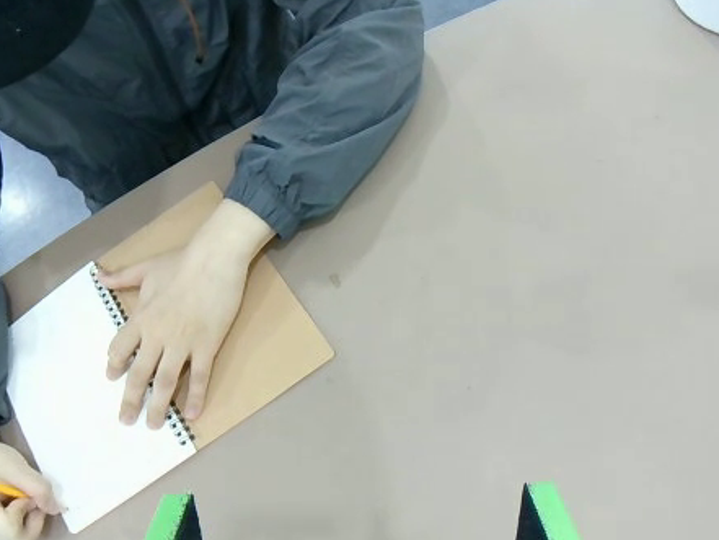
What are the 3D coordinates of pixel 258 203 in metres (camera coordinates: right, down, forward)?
(-0.079, -0.053, 0.458)

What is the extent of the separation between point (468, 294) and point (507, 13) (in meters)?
0.321

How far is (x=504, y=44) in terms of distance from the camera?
0.566 m

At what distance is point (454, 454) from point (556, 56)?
1.318ft

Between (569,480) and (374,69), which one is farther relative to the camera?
(374,69)

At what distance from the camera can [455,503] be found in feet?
1.374

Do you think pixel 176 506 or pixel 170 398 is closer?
pixel 176 506

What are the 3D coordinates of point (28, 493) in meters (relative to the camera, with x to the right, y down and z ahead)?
(-0.276, 0.183, 0.414)

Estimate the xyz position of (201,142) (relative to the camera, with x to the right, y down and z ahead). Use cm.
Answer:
(-17.7, -14.6, 64.3)

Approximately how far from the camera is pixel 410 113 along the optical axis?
0.545 meters

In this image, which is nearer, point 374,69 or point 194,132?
point 374,69

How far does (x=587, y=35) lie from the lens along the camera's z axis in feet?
1.853

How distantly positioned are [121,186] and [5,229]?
1.151 metres

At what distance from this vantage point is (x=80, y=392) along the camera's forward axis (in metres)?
0.475

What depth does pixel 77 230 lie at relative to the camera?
0.537 m

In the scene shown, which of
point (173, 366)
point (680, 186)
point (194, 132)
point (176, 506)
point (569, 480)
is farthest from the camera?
point (194, 132)

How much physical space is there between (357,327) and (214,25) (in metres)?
0.313

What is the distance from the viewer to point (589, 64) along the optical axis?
55.1cm

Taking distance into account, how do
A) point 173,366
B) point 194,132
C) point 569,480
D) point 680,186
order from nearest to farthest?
point 569,480
point 173,366
point 680,186
point 194,132

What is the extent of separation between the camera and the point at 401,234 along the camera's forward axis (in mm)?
501

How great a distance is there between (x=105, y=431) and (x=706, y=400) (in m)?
0.512

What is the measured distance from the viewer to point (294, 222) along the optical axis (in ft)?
1.553

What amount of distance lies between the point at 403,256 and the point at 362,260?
3.4 centimetres
